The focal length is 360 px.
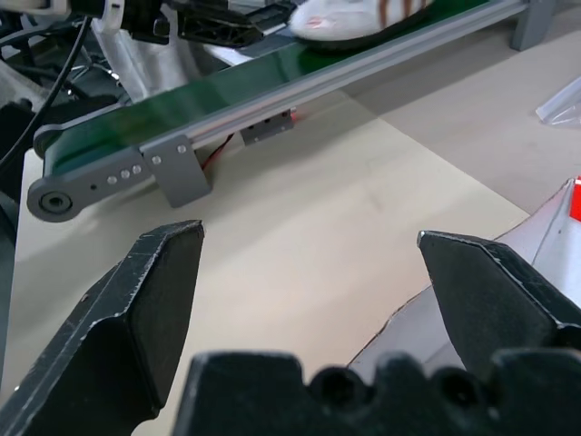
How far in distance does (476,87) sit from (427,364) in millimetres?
332

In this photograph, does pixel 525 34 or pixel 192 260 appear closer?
pixel 192 260

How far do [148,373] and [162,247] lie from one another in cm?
2.4

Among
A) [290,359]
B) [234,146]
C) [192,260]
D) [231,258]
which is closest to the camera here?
[290,359]

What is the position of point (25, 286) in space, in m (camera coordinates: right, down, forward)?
(-0.225, 0.060, 0.307)

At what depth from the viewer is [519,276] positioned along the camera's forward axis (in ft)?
0.227

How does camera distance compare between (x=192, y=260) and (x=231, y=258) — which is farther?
(x=231, y=258)

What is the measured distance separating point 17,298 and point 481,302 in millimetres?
352

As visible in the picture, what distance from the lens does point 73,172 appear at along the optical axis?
0.288 metres

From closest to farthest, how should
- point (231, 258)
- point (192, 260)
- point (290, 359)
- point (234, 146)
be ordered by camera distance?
point (290, 359)
point (192, 260)
point (231, 258)
point (234, 146)

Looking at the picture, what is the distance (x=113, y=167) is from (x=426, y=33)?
1.096 feet

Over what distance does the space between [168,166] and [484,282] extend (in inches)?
11.27

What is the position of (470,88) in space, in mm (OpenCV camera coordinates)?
(205, -143, 393)

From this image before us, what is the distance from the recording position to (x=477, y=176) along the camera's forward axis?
301mm

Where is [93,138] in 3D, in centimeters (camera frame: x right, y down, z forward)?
(-17.5, -7.2, 32.5)

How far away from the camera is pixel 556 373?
0.166ft

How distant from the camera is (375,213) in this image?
0.294 meters

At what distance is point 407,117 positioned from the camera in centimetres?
38.0

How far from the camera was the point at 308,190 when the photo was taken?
0.331 m

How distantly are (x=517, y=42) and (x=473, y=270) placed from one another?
46.8cm

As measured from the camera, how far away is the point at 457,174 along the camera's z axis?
12.08 inches

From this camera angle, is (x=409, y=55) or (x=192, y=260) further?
(x=409, y=55)

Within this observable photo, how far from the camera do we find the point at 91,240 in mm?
335
